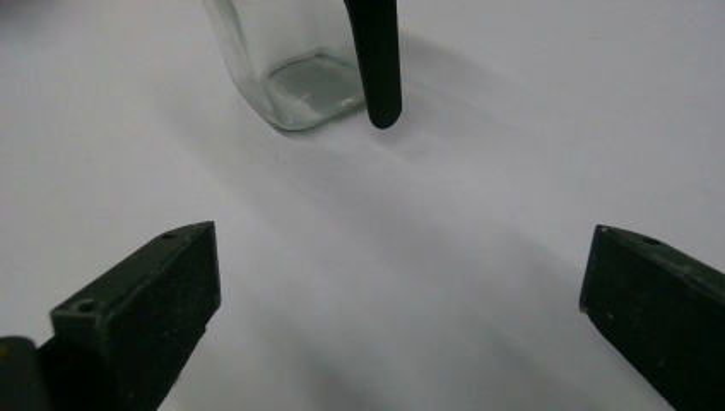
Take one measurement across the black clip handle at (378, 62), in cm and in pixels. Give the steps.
True size ≈ 1.5 cm
Endpoints: (359, 64), (398, 61)
Size in the image = √((398 − 359)² + (64 − 61)²) = 39 px
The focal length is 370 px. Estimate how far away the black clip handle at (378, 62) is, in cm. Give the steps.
Distance from the camera = focal length × true size ÷ size in the image = 370 × 1.5 ÷ 39 = 14.2 cm
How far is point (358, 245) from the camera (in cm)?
14.4
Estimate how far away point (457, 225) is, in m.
0.15
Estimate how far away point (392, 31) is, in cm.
13.2
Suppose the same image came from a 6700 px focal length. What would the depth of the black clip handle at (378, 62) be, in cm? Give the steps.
Distance from the camera = focal length × true size ÷ size in the image = 6700 × 1.5 ÷ 39 = 257.7 cm
